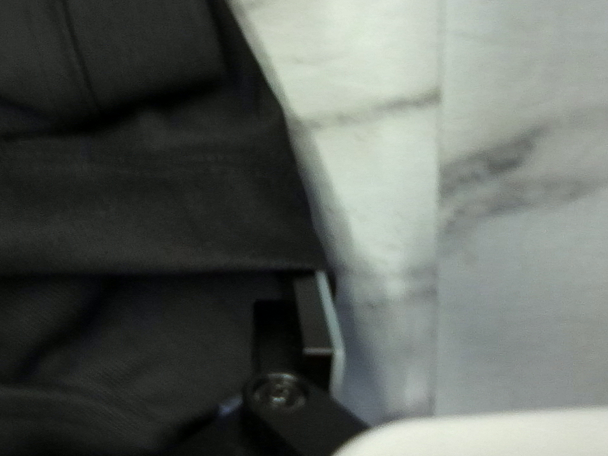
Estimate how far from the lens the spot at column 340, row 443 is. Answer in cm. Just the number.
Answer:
9.5
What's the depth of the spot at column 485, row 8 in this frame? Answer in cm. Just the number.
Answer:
19.6
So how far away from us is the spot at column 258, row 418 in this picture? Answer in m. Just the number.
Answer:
0.100
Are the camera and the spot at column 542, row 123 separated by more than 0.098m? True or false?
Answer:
true
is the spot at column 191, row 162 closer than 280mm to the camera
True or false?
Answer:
true
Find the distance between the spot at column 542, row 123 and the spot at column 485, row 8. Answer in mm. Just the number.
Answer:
38
